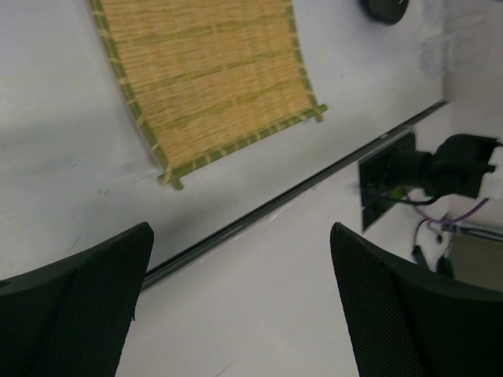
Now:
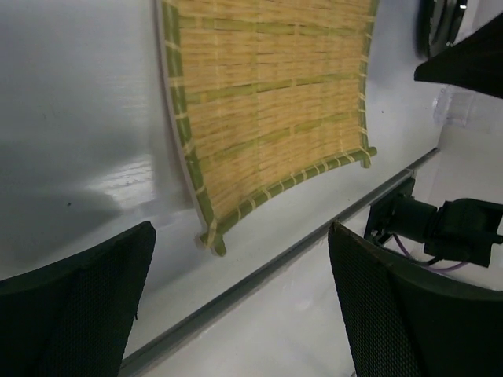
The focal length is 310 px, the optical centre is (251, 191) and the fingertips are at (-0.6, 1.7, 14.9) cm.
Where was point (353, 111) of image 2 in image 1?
[295, 79]
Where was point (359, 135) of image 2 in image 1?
[307, 97]
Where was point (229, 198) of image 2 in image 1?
[184, 154]
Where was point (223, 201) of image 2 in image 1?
[178, 156]
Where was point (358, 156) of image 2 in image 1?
[310, 114]
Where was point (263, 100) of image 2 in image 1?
[199, 83]
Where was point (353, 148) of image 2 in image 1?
[303, 108]
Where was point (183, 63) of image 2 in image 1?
[125, 69]
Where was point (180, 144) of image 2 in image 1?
[134, 119]
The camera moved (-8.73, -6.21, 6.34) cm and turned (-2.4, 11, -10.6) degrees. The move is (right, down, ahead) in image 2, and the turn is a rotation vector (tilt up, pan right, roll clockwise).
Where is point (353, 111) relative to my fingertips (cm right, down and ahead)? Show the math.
In image 1: (295, 79)
Lens distortion: small
Without the rotation = (295, 79) rotated by (2.4, -11, 10.6) degrees = (257, 71)
Disparity in x = 257 - 353 = -96 px
Pixels from centre = 257 - 251 = 6 px
Depth = (focal length * move right - pixels from centre * move ahead) / disparity = (310 * (-8.73) - 6 * 6.34) / (-96) = (-2706.3 - 38.04) / (-96) = -2744.34 / (-96) = 28.6 cm
Right of the camera = (x - centre x) * depth / focal length = (353 - 251) * 28.6 / 310 = 9.4 cm
Down from the camera = (y - centre y) * depth / focal length = (111 - 191) * 28.6 / 310 = -7.4 cm
Offset = (right, down, depth) - fingertips = (9.4, -7.4, 28.6) - (-0.6, 1.7, 14.9) = (10.0, -9.1, 13.7) cm
If I closed now, would that point be between the fingertips? no
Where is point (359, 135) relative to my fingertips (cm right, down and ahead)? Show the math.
In image 1: (307, 97)
Lens distortion: small
Without the rotation = (307, 97) rotated by (2.4, -11, 10.6) degrees = (265, 91)
Disparity in x = 265 - 359 = -94 px
Pixels from centre = 265 - 251 = 14 px
Depth = (focal length * move right - pixels from centre * move ahead) / disparity = (310 * (-8.73) - 14 * 6.34) / (-94) = (-2706.3 - 88.76) / (-94) = -2795.06 / (-94) = 29.7 cm
Right of the camera = (x - centre x) * depth / focal length = (359 - 251) * 29.7 / 310 = 10.3 cm
Down from the camera = (y - centre y) * depth / focal length = (135 - 191) * 29.7 / 310 = -5.4 cm
Offset = (right, down, depth) - fingertips = (10.3, -5.4, 29.7) - (-0.6, 1.7, 14.9) = (10.9, -7.1, 14.8) cm
If I closed now, would that point be between the fingertips? no
